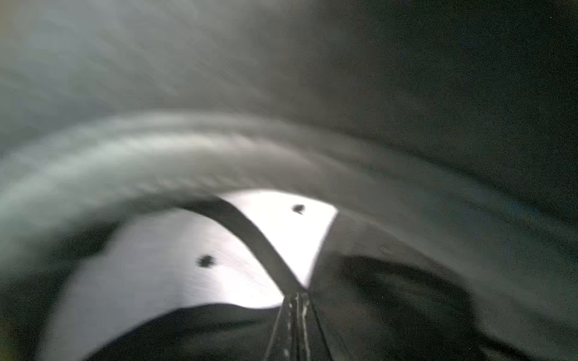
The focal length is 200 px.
If I'm looking through this camera, how far away is pixel (x=318, y=343), in millimeters? Leave out the unit.
=> 63
From where this photo was taken, how far away is pixel (x=303, y=321), in millimeters? Leave out the unit.
=> 74
How do pixel (x=311, y=341) and pixel (x=279, y=306) compare, which is closer to the camera?
=> pixel (x=311, y=341)
Let me know the depth of pixel (x=281, y=291). Measure in millimeters. Leave out the unit.
=> 139
How far is pixel (x=318, y=343) located from pixel (x=281, y=291), in millimeters? Leave out the unit.
=> 80
